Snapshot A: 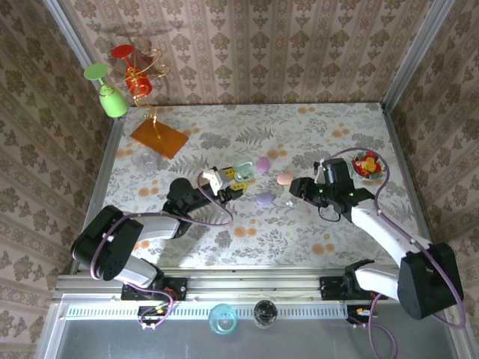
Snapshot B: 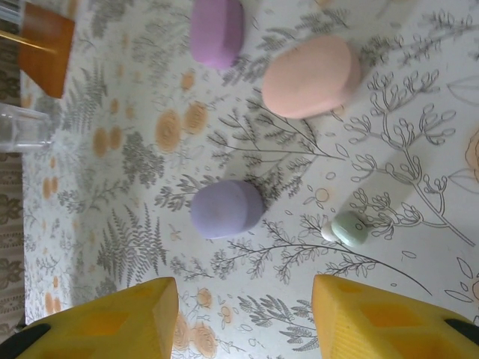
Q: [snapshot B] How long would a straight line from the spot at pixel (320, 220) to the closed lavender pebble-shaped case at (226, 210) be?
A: 6.4 cm
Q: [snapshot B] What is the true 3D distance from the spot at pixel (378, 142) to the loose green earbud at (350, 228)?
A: 5.2 cm
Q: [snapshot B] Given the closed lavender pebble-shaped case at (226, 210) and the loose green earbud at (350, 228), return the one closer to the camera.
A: the loose green earbud
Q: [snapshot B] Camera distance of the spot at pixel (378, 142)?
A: 16.8 cm
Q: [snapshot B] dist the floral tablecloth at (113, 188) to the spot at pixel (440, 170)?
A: 33.9 cm
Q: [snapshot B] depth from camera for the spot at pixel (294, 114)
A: 17.9 cm
